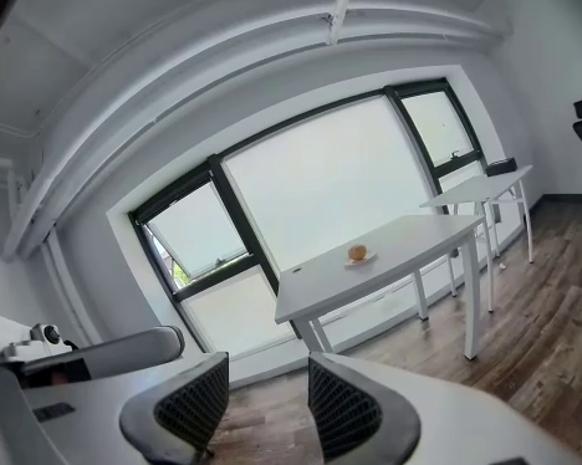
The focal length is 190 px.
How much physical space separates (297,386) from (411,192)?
1838 mm

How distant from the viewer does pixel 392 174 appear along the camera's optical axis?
1.58 m

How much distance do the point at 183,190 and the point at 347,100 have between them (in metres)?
1.57

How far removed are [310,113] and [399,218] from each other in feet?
3.44

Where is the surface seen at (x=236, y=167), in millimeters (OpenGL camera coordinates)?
(-433, 546, -1486)

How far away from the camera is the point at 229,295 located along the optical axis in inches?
58.85

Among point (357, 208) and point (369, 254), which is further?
point (357, 208)

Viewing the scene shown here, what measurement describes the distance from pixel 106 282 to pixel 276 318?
156.5 cm

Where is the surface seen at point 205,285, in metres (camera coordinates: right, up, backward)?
(-0.713, -0.438, -1.429)

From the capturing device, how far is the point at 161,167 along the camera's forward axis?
1.10 meters

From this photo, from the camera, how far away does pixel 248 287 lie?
1503 millimetres

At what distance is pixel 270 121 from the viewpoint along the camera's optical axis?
52.50 inches

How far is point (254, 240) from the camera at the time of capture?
1415 mm

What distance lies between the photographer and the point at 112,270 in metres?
1.09

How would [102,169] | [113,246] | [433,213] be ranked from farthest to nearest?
[433,213]
[113,246]
[102,169]

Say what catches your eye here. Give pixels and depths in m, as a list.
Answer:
- little white plate (360, 262): 0.753 m
- long white table (388, 265): 0.618 m

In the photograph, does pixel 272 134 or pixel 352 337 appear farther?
pixel 272 134

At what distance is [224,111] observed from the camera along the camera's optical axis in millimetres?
1123
